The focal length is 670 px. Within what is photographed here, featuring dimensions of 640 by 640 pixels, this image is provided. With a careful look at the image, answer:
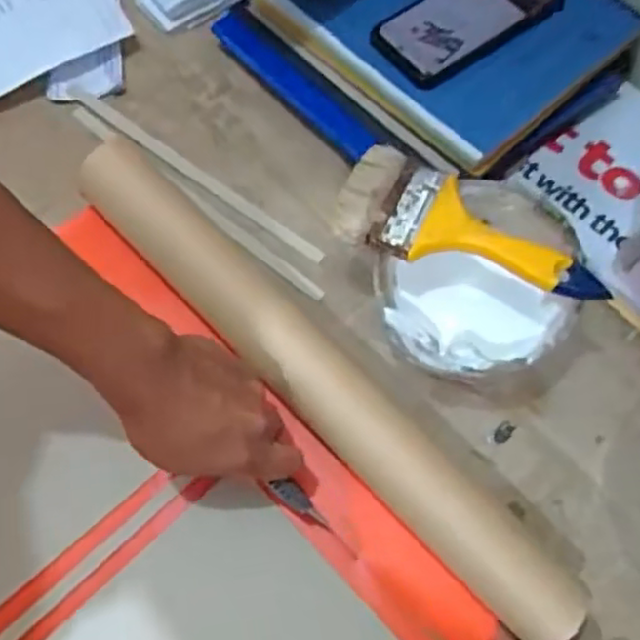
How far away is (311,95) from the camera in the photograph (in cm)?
60.9

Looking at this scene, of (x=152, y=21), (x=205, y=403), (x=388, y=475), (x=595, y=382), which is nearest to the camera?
(x=205, y=403)

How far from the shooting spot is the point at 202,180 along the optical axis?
22.99 inches

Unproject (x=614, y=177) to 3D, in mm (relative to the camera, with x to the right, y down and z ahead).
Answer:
(256, -124, 580)

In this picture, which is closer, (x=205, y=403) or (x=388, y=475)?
(x=205, y=403)

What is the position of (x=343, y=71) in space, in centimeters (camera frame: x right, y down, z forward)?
(2.1, -22.0, 59.1)

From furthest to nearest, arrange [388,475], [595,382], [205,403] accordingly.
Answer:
[595,382] > [388,475] > [205,403]

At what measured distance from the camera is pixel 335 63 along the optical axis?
0.594 metres

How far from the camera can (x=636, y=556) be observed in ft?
1.512

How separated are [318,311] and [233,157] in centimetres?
18.1

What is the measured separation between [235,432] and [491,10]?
0.434 meters

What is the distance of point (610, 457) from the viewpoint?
1.601 feet

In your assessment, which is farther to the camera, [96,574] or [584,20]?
[584,20]

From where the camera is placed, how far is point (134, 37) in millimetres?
645

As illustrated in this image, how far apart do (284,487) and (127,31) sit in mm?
468

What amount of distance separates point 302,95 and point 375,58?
2.89 inches

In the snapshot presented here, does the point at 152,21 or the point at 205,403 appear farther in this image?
the point at 152,21

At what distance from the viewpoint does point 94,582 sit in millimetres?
459

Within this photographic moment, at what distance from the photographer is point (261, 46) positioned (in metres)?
0.626

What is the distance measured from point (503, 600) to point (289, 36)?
501mm

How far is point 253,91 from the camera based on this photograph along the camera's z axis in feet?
2.051

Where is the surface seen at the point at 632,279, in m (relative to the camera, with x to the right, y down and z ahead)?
(0.249, -0.032, 0.532)

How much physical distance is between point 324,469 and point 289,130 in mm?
308
